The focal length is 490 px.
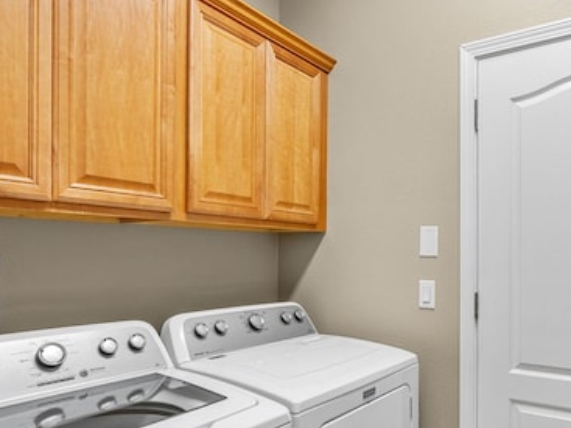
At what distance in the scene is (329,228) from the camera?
7.68ft

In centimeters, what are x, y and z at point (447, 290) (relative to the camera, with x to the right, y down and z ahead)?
(66, 31, 193)

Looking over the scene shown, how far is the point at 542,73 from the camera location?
174 cm

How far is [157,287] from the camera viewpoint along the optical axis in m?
2.06

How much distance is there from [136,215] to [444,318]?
48.0 inches

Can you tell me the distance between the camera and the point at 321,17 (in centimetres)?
245

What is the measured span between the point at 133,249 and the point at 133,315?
0.25m

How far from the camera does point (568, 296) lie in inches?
63.5

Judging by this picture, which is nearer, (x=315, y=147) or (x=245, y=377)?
(x=245, y=377)

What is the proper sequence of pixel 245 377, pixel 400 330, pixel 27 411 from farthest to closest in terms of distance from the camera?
pixel 400 330 → pixel 245 377 → pixel 27 411

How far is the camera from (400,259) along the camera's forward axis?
208 cm

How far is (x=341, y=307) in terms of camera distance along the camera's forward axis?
7.41 feet

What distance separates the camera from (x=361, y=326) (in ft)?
7.15

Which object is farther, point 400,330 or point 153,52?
point 400,330

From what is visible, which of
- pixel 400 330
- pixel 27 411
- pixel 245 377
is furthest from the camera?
pixel 400 330

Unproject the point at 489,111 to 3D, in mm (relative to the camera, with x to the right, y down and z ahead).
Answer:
(791, -398, 1859)

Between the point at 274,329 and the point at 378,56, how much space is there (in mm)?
1276

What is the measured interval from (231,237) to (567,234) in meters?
1.43

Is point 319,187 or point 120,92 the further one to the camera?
point 319,187

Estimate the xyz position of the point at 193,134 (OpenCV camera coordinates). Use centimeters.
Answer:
(-30, -26, 176)

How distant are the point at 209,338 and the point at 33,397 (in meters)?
0.62

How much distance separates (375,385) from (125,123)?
1.14 m

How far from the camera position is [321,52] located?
2.30 m
